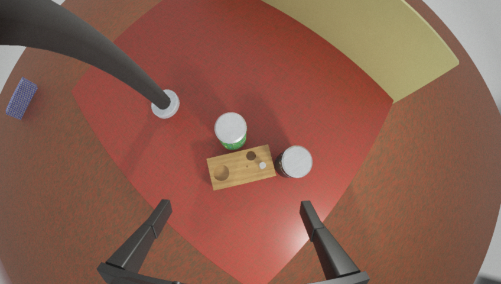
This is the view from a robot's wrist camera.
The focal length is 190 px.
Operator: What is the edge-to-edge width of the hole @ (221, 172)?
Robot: about 4.2 cm
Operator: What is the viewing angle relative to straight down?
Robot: about 11°
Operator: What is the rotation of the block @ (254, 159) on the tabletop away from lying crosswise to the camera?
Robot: about 14°
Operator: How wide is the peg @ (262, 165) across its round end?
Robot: about 1.6 cm
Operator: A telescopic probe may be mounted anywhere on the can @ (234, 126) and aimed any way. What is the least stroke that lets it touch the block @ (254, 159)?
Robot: about 1.0 cm
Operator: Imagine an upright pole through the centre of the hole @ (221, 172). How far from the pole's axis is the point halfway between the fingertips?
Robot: about 6.2 cm
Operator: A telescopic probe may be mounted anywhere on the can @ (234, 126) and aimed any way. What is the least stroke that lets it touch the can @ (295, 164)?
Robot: about 9.7 cm
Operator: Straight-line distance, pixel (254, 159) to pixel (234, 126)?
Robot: about 11.0 cm
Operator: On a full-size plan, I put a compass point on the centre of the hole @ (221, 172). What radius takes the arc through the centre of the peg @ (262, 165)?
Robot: about 10.6 cm
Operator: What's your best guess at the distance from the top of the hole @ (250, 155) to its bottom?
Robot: about 2.0 cm
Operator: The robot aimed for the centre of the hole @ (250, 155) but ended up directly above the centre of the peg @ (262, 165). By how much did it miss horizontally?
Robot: about 3.8 cm
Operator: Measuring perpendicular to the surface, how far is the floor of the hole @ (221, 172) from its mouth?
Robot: about 1.2 cm
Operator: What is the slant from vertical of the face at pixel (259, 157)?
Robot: about 90°
